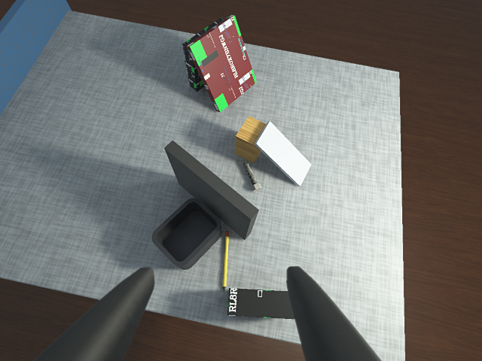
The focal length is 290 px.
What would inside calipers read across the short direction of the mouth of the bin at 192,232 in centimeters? 7.1 cm
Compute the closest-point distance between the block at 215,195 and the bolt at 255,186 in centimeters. 7.2 cm
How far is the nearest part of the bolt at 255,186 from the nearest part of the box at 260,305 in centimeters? 20.3 cm
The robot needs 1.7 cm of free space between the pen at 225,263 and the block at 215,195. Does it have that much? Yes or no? No
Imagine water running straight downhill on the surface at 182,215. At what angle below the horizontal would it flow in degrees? 89 degrees
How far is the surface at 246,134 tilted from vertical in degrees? 90 degrees
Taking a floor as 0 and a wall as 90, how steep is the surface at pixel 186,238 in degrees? 0 degrees
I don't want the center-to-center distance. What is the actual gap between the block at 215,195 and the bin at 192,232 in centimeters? 1.0 cm
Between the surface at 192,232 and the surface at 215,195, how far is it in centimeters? 14.7 cm
